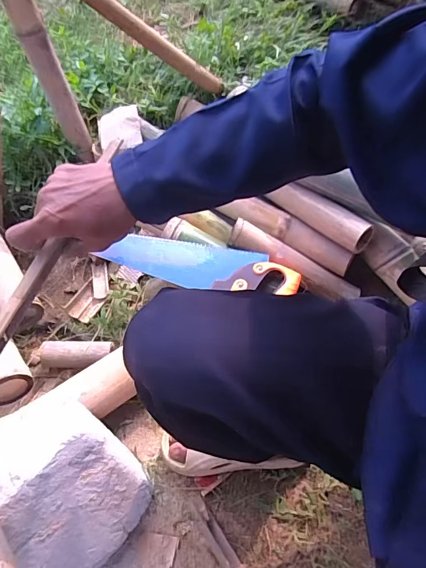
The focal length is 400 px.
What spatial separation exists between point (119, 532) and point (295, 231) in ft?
1.96

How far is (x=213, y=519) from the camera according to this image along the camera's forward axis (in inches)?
25.54

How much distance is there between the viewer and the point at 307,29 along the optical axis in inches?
45.08

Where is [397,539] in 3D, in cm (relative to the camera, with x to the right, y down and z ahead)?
(15.2, 21.0, 32.9)

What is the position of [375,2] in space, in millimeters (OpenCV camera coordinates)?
(472, -817, 1162)

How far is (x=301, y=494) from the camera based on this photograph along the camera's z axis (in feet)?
2.21

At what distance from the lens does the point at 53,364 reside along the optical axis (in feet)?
2.54

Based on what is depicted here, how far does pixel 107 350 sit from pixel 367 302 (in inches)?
20.03

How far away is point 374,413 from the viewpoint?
15.57 inches

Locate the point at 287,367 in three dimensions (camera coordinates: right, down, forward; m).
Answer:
(0.066, 0.073, 0.353)

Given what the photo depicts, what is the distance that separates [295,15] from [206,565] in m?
1.34

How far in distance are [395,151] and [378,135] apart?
0.02 m

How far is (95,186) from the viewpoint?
36.9 centimetres

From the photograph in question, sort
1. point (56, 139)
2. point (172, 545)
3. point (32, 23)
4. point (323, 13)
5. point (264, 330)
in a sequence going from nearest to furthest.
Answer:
point (264, 330) < point (172, 545) < point (32, 23) < point (56, 139) < point (323, 13)

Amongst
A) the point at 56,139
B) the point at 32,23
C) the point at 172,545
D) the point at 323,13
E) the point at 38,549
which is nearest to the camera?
the point at 38,549

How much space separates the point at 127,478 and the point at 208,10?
1.29 m

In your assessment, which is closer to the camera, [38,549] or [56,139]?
[38,549]

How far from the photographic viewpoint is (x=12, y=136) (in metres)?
0.94

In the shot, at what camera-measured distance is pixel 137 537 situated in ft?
2.11

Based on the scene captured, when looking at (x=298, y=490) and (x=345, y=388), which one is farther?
(x=298, y=490)

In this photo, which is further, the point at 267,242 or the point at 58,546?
the point at 267,242

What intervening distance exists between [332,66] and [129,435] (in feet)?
2.17

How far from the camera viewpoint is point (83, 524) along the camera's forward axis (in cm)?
57.1
